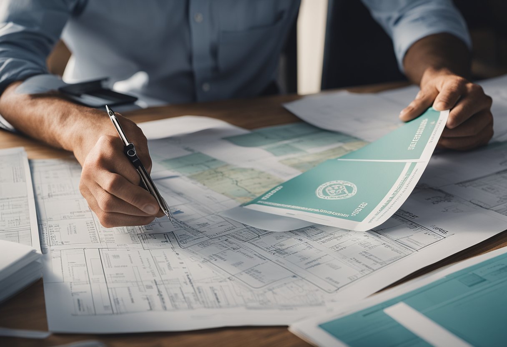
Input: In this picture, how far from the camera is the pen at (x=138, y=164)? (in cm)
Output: 73.2 cm
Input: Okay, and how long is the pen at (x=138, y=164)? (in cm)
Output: 13.0 cm
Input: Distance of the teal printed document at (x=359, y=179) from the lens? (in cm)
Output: 78.5 cm
